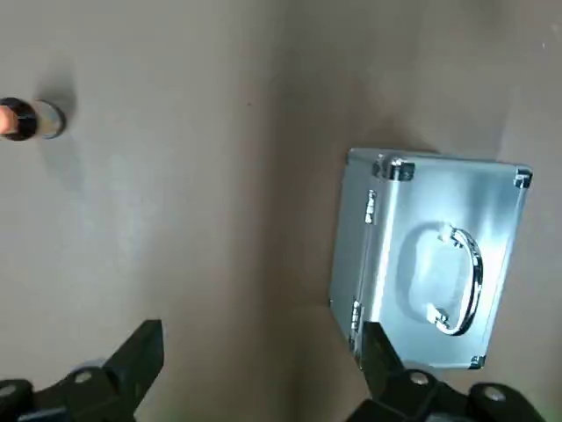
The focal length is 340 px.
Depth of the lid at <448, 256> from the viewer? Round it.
37 cm
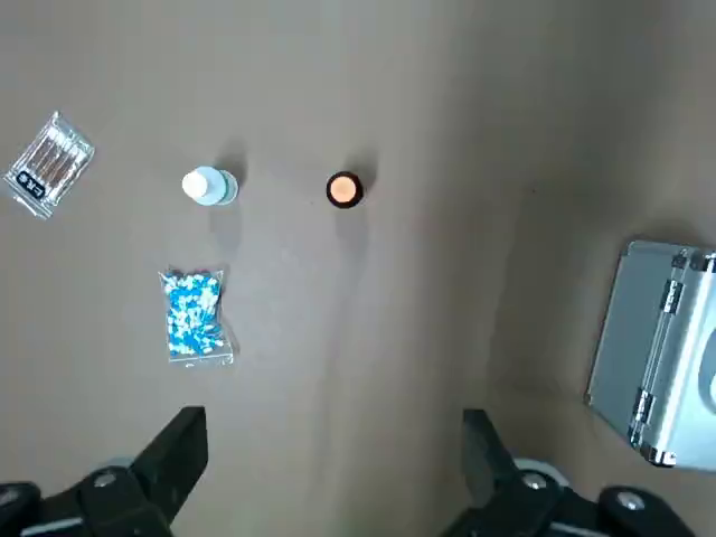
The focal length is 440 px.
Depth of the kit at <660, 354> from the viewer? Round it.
49 cm
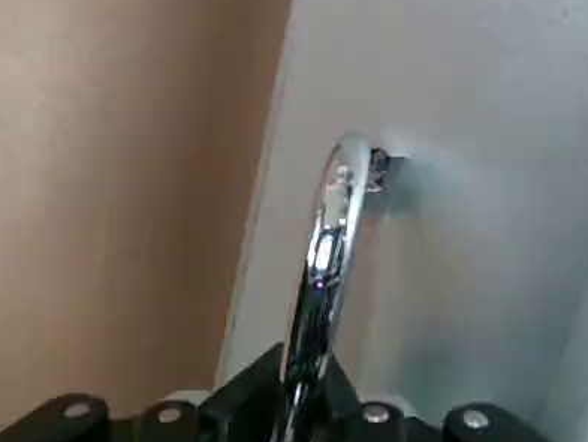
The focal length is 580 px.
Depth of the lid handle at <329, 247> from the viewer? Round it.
12 cm
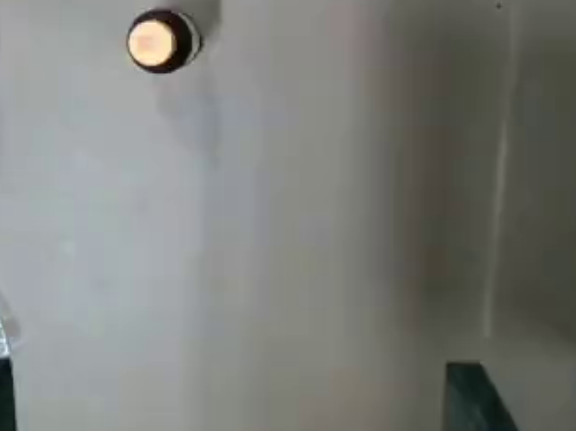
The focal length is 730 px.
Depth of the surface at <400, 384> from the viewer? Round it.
63 cm
